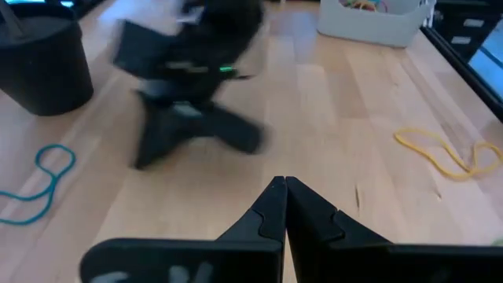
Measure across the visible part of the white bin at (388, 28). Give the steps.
True size ≈ 17.8 cm
Edge pixels: (318, 23), (421, 23)
Apparent size = 421 - 318 = 103 px
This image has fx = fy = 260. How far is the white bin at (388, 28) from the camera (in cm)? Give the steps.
Distance from the camera = focal length · true size / apparent size = 260 · 17.8 / 103 = 44.9 cm
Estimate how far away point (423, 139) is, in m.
0.32
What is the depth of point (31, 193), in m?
0.24
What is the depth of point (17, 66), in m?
0.25
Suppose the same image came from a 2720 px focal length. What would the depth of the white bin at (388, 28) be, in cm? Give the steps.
Distance from the camera = focal length · true size / apparent size = 2720 · 17.8 / 103 = 470.1 cm
